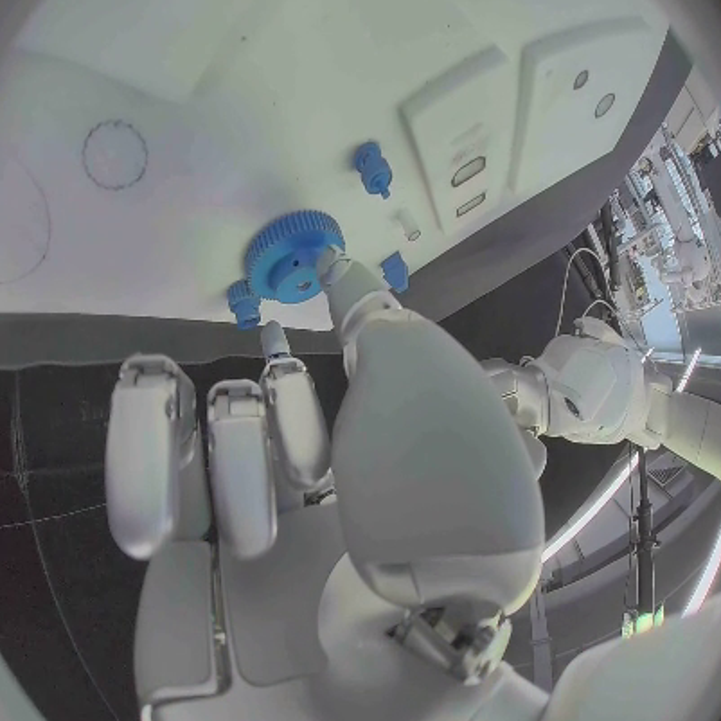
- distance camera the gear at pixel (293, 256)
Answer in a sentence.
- In this image, the depth of the gear at pixel (293, 256) is roughly 11.9cm.
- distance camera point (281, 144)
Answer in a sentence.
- In this image, the depth of point (281, 144) is roughly 7.6cm.
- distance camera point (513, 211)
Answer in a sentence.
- In this image, the depth of point (513, 211) is roughly 20.3cm.
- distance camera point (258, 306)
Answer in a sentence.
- In this image, the depth of point (258, 306) is roughly 14.6cm.
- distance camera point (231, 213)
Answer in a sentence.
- In this image, the depth of point (231, 213) is roughly 9.2cm.
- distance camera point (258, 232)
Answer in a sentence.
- In this image, the depth of point (258, 232) is roughly 11.1cm.
